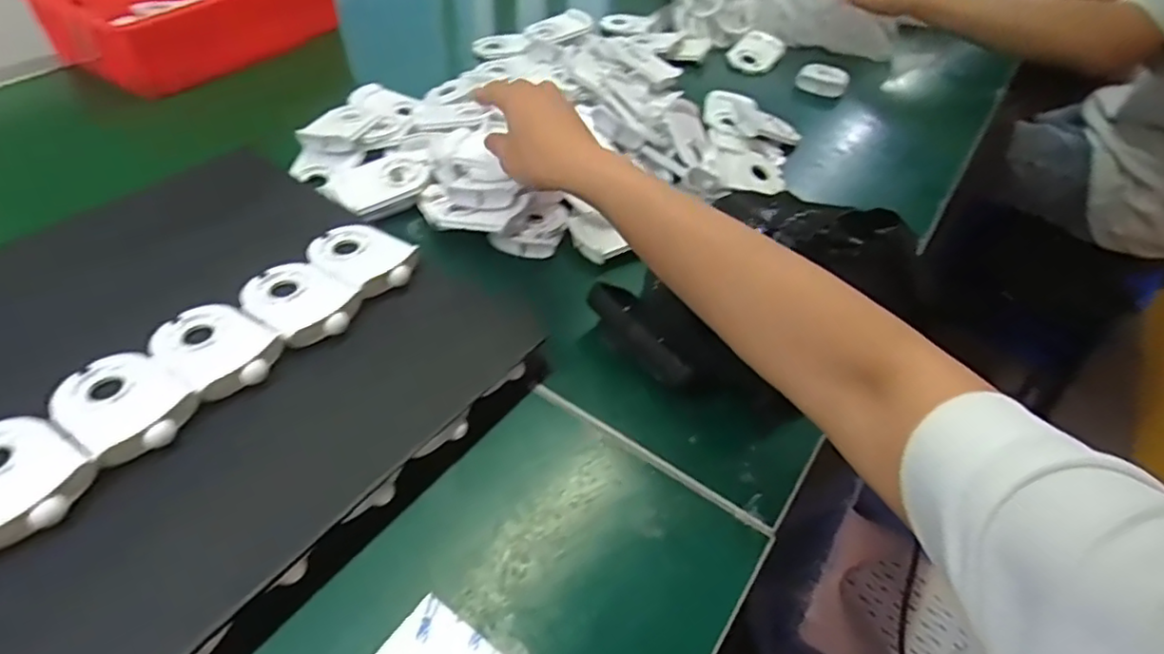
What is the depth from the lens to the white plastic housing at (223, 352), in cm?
41.1
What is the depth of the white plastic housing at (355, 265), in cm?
47.5
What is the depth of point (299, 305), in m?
0.432
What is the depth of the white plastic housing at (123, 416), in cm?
37.0
